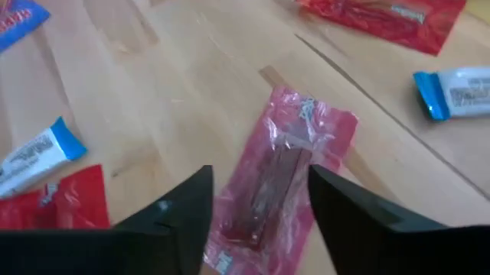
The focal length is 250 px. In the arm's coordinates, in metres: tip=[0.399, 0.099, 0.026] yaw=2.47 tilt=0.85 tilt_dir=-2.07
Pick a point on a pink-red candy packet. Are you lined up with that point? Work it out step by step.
Pink-red candy packet: at (285, 177)
Where the gripper would land if lowered vertically: (274, 196)
Offset right in the picture ≈ 0.006 m
Offset up in the picture ≈ 0.011 m
Picture right, in the arm's axes = (cos(yaw), sin(yaw)) = (cos(2.47), sin(2.47)) = (-0.783, 0.622)
Picture up, in the arm's axes = (-sin(yaw), cos(yaw)) = (-0.622, -0.783)
Move = offset right × picture right + offset up × picture up = 0.006 × (-0.783, 0.622) + 0.011 × (-0.622, -0.783) = (-0.012, -0.005) m
Goal = tip + move = (0.399, 0.099) + (-0.012, -0.005) = (0.387, 0.094) m
Distance to move = √((-0.012)² + (-0.005)²) = 0.013 m
Lined up (within 0.02 m)? 0.013 < 0.02, so yes
